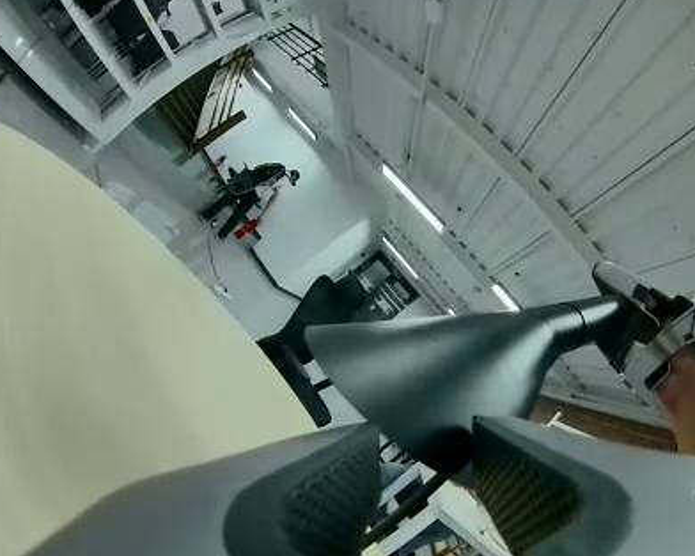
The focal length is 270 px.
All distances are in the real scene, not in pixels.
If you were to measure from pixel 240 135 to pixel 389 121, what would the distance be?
11.212ft

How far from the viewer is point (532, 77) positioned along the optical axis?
1343 mm

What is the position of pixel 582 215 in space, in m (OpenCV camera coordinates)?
(1.912, -0.570, 1.660)

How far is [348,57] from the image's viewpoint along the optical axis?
3167 millimetres

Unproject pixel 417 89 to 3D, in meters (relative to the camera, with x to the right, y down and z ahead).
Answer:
(0.577, -1.854, 2.271)

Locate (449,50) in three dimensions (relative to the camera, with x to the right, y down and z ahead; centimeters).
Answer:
(73.9, -199.7, 182.1)

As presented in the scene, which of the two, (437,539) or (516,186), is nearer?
(437,539)

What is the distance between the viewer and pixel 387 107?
3253mm

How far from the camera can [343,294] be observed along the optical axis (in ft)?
5.92

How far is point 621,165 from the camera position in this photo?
1117mm

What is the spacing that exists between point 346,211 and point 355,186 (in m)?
0.52

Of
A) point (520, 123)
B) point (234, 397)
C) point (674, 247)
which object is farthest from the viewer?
point (520, 123)

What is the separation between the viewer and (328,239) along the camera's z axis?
15.893 ft

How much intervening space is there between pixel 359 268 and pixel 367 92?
3.13 meters

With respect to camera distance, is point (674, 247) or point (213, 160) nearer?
point (674, 247)

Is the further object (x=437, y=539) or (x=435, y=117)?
(x=435, y=117)

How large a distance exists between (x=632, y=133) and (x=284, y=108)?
19.445ft

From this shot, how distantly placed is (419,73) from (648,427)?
481.4 cm

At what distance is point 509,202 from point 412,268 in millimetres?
2702

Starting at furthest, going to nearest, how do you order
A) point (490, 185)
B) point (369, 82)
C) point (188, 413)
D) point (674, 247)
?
point (369, 82), point (490, 185), point (674, 247), point (188, 413)

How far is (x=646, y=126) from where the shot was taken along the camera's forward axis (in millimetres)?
824

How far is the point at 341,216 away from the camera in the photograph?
16.073 ft

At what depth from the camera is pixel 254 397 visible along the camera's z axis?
60.7 cm
